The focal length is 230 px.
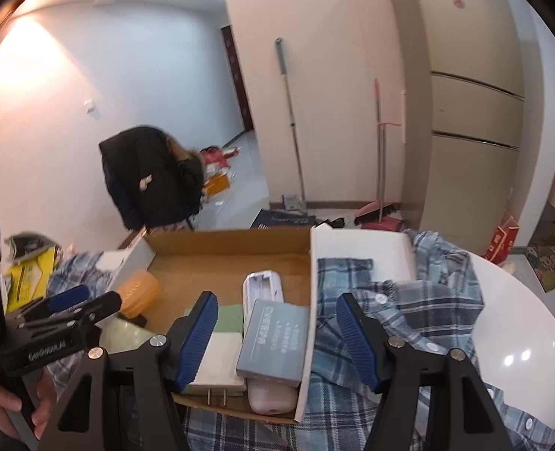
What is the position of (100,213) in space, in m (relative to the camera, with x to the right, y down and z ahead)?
(-1.458, -0.124, 1.470)

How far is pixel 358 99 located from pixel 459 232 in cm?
91.4

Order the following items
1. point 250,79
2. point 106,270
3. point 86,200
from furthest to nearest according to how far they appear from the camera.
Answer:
point 86,200 > point 250,79 > point 106,270

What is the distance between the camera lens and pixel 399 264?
0.789 ft

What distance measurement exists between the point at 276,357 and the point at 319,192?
58.05 inches

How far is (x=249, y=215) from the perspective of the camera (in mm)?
1785

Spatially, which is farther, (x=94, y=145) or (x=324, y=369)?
(x=94, y=145)

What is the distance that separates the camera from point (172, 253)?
299 millimetres

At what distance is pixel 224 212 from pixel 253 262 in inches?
66.15

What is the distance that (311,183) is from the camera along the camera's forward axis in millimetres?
1526

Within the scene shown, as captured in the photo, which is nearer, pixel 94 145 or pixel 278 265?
pixel 278 265

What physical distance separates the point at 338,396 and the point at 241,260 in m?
0.19

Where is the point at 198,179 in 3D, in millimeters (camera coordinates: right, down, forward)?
(-469, -275, 1291)

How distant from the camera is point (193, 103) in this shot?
259.7 centimetres

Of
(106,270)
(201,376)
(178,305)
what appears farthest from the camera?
(106,270)

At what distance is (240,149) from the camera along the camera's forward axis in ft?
10.75

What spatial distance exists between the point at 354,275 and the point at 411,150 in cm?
116.7

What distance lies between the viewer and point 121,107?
60.83 inches

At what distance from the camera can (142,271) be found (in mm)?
240

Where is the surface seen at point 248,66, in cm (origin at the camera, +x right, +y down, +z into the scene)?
(-17.2, -96.8, 114.2)

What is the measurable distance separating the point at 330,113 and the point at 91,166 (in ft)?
5.95

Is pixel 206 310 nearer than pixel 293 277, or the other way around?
pixel 206 310

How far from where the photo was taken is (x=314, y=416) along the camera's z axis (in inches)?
5.09
